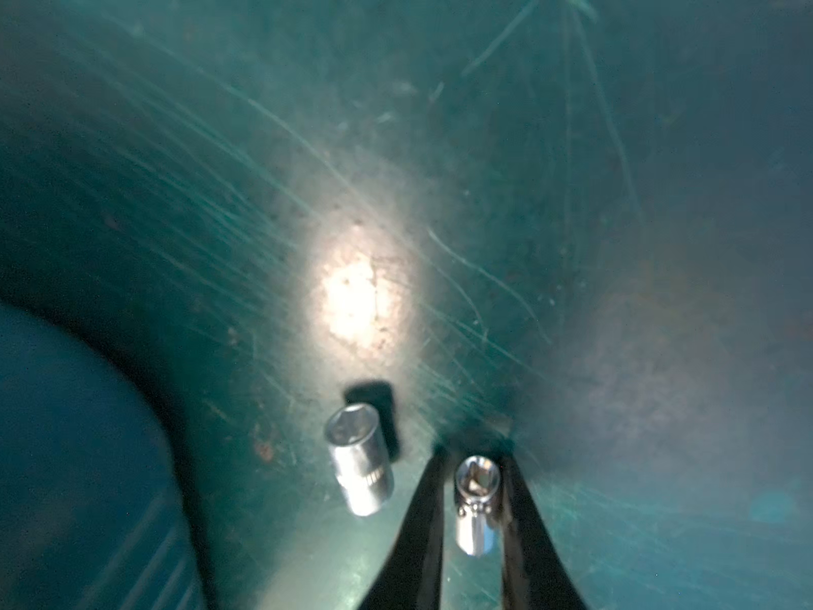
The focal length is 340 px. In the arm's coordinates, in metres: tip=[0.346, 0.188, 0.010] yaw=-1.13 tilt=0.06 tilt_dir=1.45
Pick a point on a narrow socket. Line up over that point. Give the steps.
Narrow socket: at (475, 501)
Going straight down, the gripper lands at: (458, 491)
Gap right in the image ~ 0.005 m
Gap up in the image ~ 0.009 m, after correcting for the viewing angle (in raw pixels, the point is below the landing spot)
Image right, in the arm's axes = (cos(yaw), sin(yaw)) = (cos(-1.13), sin(-1.13)) = (0.427, -0.904)
Image up, in the arm's axes = (-sin(yaw), cos(yaw)) = (0.904, 0.427)
Move = gap right * image right + gap up * image up = 0.005 * (0.427, -0.904) + 0.009 * (0.904, 0.427) = (0.010, -0.001) m
New position = tip + move = (0.346, 0.188) + (0.010, -0.001) = (0.356, 0.187) m
Length of the move = sqrt(0.010**2 + (-0.001)**2) = 0.010 m
Lined up to begin with (within 0.02 m)? 0.010 < 0.02, so yes
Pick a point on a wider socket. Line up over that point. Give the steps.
Wider socket: at (358, 463)
Going straight down, the gripper lands at: (458, 491)
Gap right in the image ~ -0.022 m
Gap up in the image ~ 0.022 m
Image right, in the arm's axes = (cos(yaw), sin(yaw)) = (cos(-1.13), sin(-1.13)) = (0.427, -0.904)
Image up, in the arm's axes = (-sin(yaw), cos(yaw)) = (0.904, 0.427)
Move = gap right * image right + gap up * image up = -0.022 * (0.427, -0.904) + 0.022 * (0.904, 0.427) = (0.010, 0.029) m
New position = tip + move = (0.346, 0.188) + (0.010, 0.029) = (0.356, 0.217) m
Length of the move = sqrt(0.010**2 + 0.029**2) = 0.031 m
Lined up to begin with (within 0.02 m)? 0.031 >= 0.02, so no
